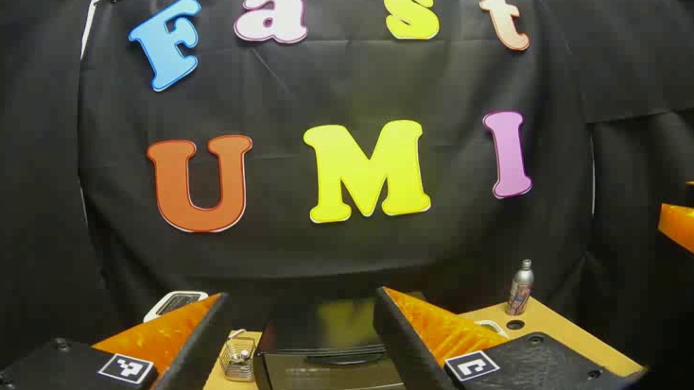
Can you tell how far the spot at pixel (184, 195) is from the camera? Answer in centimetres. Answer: 72.9 cm
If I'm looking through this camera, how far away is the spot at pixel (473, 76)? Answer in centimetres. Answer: 83.7 cm
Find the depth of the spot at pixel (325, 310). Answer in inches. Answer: 21.7 in
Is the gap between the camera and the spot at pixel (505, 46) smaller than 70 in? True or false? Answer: true
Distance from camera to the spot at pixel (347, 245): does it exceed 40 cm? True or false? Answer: true
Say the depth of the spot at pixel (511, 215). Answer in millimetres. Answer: 852 mm
